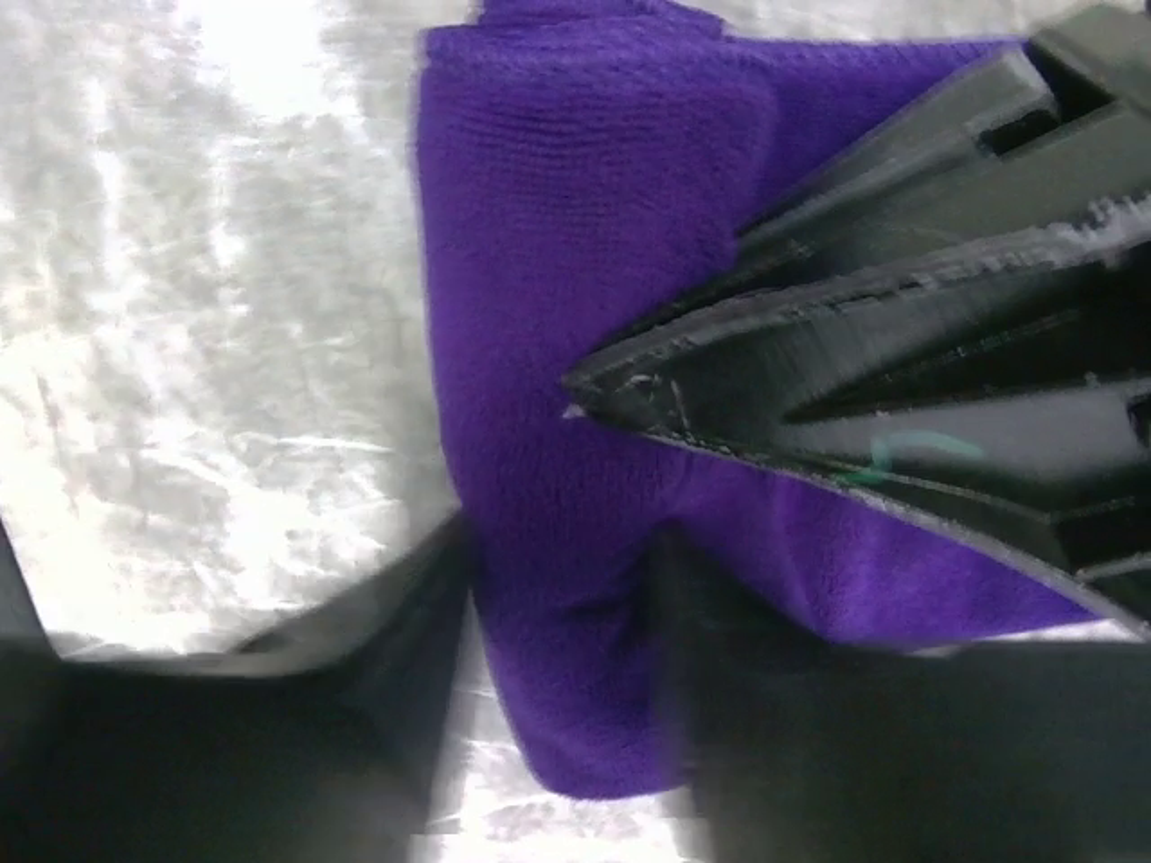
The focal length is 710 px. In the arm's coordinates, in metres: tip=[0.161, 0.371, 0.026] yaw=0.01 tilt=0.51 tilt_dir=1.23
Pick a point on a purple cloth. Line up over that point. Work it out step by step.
Purple cloth: at (601, 144)
Going straight down, the gripper lands at: (564, 515)
Offset right in the picture: about 0.003 m
Offset up in the picture: about 0.073 m
Picture right, in the arm's axes = (cos(yaw), sin(yaw)) = (cos(0.01), sin(0.01)) = (1.000, 0.010)
Picture up, in the arm's axes = (-sin(yaw), cos(yaw)) = (-0.010, 1.000)
Move = offset right * picture right + offset up * picture up = 0.003 * (1.000, 0.010) + 0.073 * (-0.010, 1.000) = (0.002, 0.073) m
Target = tip + move = (0.161, 0.371) + (0.002, 0.073) = (0.163, 0.444) m
Distance to move = sqrt(0.002^2 + 0.073^2) = 0.073 m
Lined up to begin with (within 0.02 m)? 0.073 >= 0.02, so no
